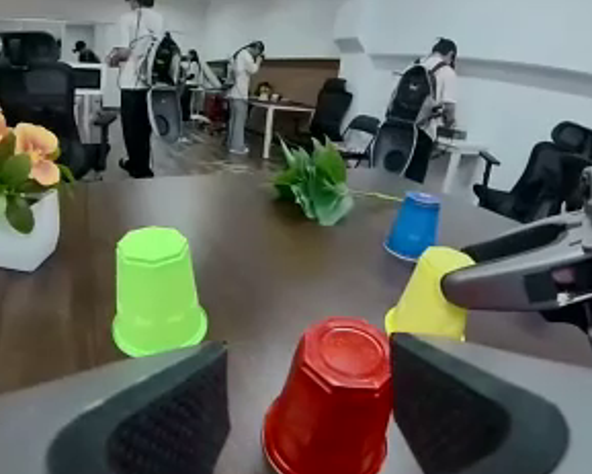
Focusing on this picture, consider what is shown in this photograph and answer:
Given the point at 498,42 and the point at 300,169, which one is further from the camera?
the point at 498,42

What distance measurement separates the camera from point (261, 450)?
16.8 centimetres

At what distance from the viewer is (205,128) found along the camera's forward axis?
504.8 centimetres

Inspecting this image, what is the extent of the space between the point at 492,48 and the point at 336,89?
1.752 meters

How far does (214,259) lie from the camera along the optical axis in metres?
0.342

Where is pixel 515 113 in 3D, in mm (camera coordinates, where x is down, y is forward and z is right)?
(-915, 1988, 1735)

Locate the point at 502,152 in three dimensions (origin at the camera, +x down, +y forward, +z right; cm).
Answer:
(-63.3, 215.0, 167.9)

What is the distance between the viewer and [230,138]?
13.221 feet

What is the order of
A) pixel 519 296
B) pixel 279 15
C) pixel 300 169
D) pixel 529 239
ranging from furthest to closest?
pixel 279 15
pixel 300 169
pixel 529 239
pixel 519 296

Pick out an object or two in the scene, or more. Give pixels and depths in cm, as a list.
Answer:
- red cup [330,405]: 12.9 cm

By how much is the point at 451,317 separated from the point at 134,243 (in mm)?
241

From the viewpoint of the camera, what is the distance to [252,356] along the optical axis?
0.234m

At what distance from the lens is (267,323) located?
0.267 m

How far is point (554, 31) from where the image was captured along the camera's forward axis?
1508mm

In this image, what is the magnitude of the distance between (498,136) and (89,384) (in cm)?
281.0

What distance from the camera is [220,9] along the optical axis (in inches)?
173.95

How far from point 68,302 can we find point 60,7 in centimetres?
588.5

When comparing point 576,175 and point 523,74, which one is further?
point 523,74
